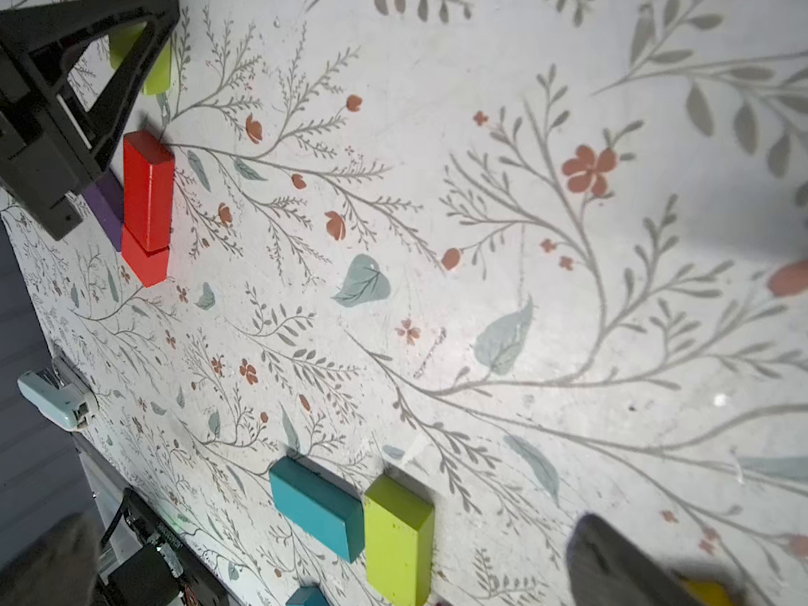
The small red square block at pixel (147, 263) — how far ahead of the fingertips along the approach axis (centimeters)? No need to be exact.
20
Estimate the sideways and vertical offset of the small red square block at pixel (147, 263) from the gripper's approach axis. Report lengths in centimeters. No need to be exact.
left by 12, then down by 4
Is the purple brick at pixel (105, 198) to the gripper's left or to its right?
left
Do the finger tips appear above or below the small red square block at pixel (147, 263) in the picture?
below
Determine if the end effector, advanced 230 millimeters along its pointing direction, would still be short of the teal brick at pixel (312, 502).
no
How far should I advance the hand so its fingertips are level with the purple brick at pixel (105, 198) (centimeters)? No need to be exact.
23
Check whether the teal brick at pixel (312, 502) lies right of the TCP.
no
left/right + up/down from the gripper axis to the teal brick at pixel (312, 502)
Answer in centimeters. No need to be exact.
left by 1, then down by 13
